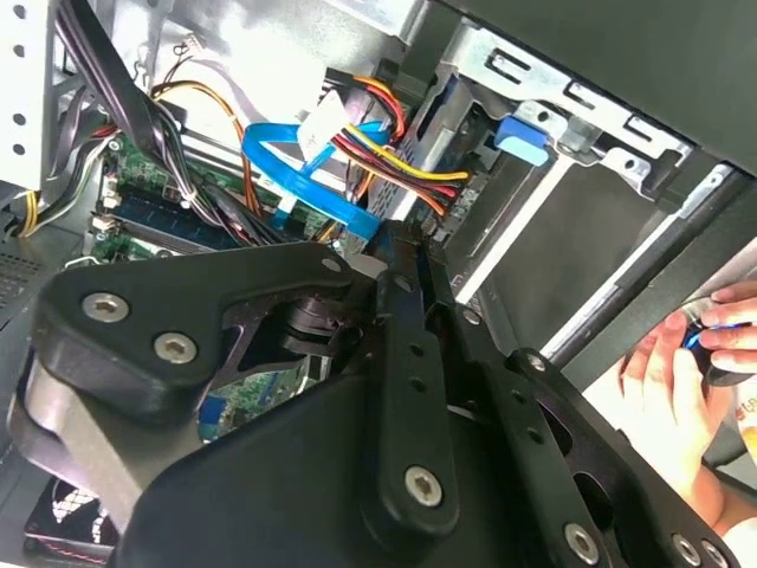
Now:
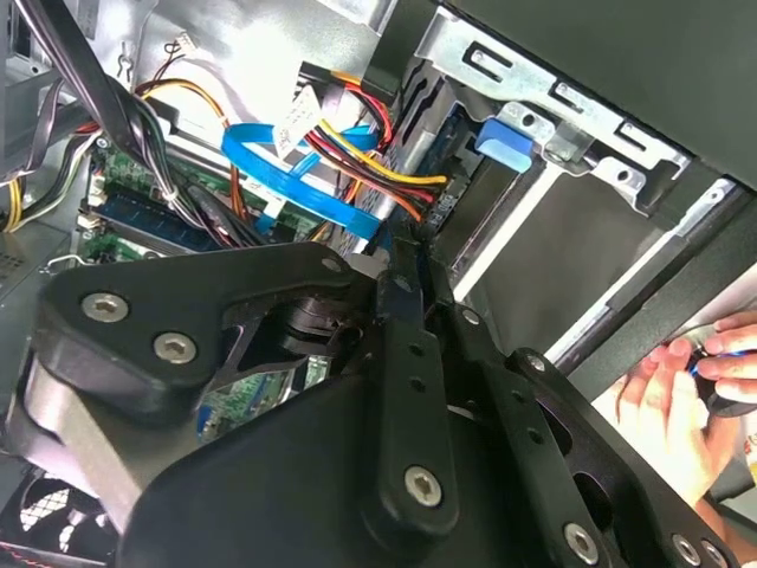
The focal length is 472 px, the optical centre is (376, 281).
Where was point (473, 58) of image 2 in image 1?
[495, 63]
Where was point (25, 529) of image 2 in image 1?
[58, 522]
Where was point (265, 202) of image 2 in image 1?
[279, 199]
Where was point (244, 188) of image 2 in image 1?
[258, 186]
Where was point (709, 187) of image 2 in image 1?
[709, 172]
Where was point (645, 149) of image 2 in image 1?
[651, 140]
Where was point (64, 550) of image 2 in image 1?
[96, 541]
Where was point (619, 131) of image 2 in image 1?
[627, 125]
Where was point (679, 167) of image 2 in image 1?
[682, 155]
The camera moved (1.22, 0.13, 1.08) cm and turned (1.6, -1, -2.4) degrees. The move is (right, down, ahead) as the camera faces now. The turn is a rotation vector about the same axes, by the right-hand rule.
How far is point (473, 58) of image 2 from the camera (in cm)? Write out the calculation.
In image 1: (495, 63)
Lens distortion: small
Without the rotation = (495, 63) rotated by (-1.6, 1, 2.4) degrees = (511, 83)
Parallax in x = 511 - 473 = 38 px
Pixels from centre = 511 - 376 = 135 px
Depth = (focal length * move right - pixels from centre * move ahead) / parallax = (472 * 1.22 - 135 * 1.08) / 38 = (575.84 - 145.8) / 38 = 430.04 / 38 = 11.3 cm
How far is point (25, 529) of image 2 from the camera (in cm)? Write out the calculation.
In image 1: (58, 522)
Lens distortion: small
Without the rotation = (58, 522) rotated by (-1.6, 1, 2.4) degrees = (55, 522)
Parallax in x = 55 - 25 = 30 px
Pixels from centre = 55 - 376 = -321 px
Depth = (focal length * move right - pixels from centre * move ahead) / parallax = (472 * 1.22 - (-321) * 1.08) / 30 = (575.84 - (-346.68)) / 30 = 922.52 / 30 = 30.8 cm
